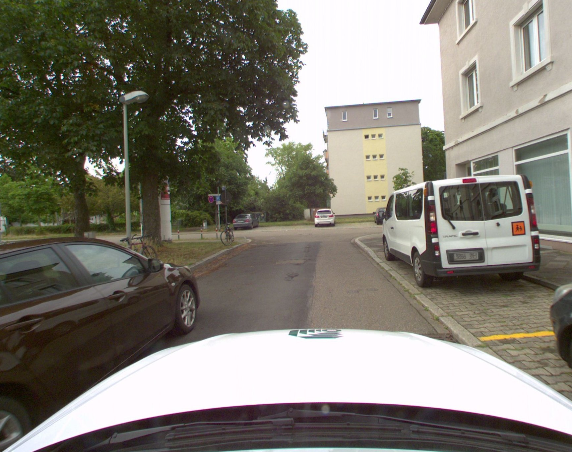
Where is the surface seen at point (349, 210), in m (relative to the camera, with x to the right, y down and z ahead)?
(8.82, -2.12, 43.16)

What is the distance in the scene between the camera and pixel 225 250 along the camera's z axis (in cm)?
1364

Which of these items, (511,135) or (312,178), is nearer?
(511,135)

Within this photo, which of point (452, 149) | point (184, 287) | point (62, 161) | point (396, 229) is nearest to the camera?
point (184, 287)

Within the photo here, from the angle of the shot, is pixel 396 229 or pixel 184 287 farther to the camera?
pixel 396 229

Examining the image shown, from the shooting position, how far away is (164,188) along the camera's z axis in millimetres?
15843

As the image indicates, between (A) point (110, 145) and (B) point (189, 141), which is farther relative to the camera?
(B) point (189, 141)

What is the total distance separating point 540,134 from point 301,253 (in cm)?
782

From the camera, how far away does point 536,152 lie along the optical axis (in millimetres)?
8744

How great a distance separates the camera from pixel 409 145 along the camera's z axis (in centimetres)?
4116

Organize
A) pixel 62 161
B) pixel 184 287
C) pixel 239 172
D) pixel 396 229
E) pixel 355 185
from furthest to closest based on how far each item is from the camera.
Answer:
pixel 355 185, pixel 239 172, pixel 62 161, pixel 396 229, pixel 184 287

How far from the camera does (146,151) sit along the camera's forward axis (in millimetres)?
12535

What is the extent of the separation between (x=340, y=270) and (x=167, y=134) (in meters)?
7.52

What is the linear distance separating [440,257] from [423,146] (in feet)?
159

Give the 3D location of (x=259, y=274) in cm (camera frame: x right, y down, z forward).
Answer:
(-65, 119, 830)

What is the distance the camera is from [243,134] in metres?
10.9

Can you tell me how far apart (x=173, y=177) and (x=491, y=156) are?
11.7m

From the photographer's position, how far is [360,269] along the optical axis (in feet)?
26.8

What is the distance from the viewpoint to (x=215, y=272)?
9.29 m

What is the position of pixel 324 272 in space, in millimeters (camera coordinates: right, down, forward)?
(977, 1132, 8047)

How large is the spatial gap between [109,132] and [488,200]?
32.1 feet

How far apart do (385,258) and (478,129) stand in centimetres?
614

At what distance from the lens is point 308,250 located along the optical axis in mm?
12237
